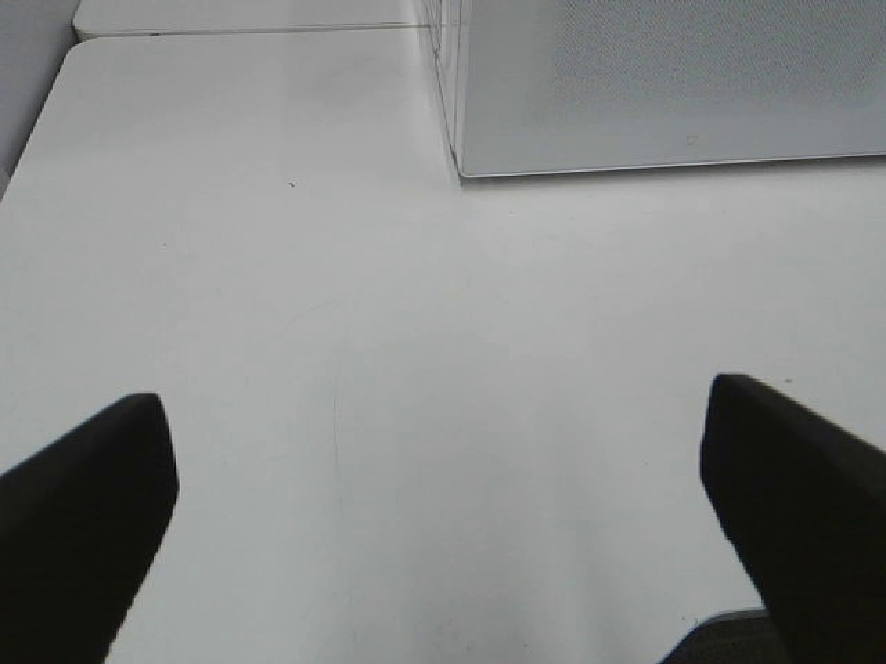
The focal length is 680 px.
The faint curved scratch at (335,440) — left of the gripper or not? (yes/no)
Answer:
Yes.
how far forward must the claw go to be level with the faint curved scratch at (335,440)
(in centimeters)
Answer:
I'd say 24.3 cm.
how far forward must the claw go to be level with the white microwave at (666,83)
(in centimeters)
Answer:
Close to 39.8 cm.
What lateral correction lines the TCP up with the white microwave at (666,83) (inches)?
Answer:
6.4 in right.
